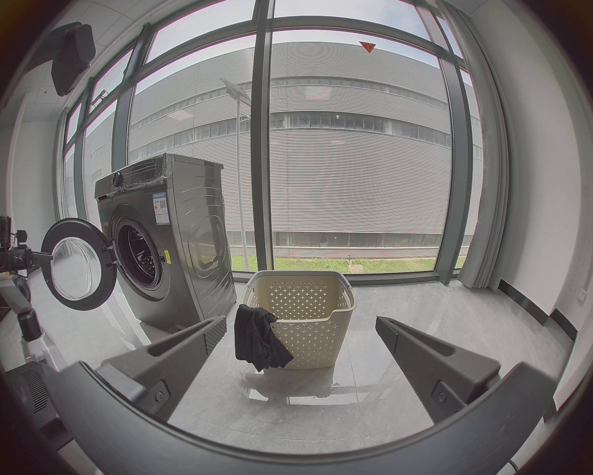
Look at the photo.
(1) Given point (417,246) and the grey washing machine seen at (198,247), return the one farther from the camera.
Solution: point (417,246)
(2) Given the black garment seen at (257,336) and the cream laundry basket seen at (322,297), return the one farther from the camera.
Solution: the cream laundry basket
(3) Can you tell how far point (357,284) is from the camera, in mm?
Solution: 1147 mm
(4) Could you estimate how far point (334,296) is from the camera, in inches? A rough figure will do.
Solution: 27 in
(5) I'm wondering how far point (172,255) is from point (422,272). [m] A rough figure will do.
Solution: 1.69 m
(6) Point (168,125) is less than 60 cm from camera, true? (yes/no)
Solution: no
